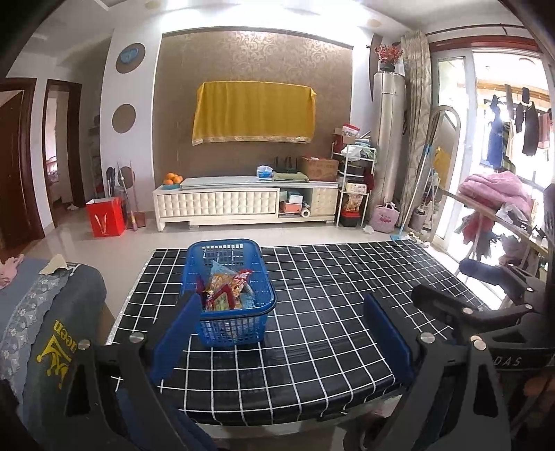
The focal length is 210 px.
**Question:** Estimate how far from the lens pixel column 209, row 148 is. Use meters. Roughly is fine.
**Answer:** 1.9

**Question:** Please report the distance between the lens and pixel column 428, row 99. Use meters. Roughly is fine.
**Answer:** 1.5

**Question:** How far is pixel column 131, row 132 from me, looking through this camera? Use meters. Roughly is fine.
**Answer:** 1.6

